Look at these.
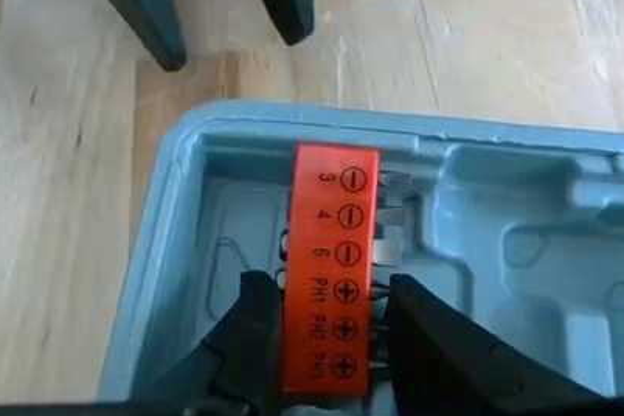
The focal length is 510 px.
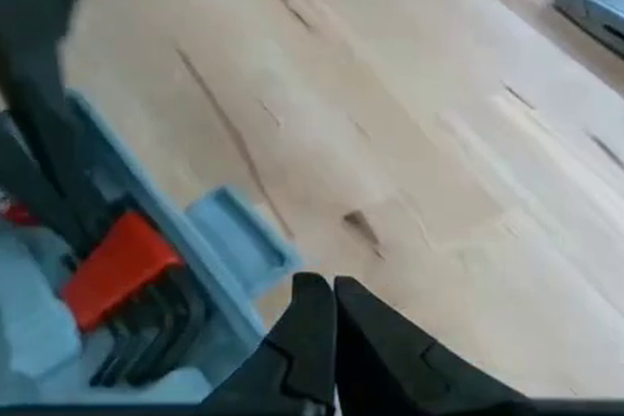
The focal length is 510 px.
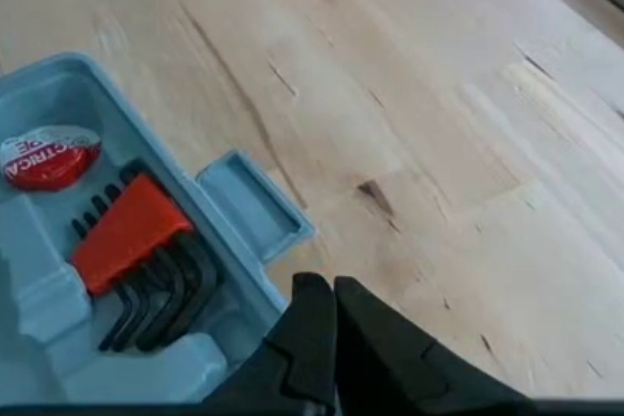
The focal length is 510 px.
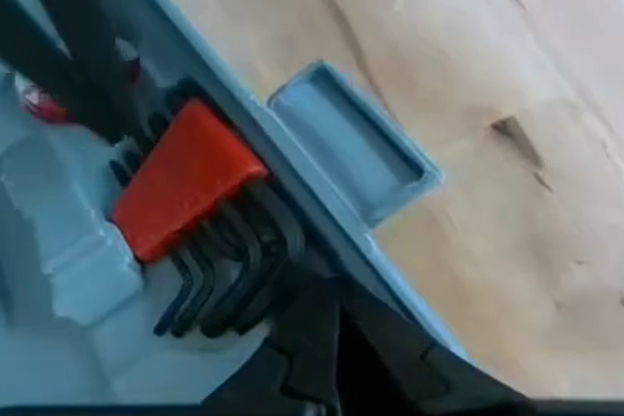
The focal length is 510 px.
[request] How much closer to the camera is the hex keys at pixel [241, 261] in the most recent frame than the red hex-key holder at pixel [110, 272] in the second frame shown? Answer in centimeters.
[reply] 4.2 cm
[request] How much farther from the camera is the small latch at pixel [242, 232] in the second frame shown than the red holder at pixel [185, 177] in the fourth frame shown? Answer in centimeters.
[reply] 4.0 cm
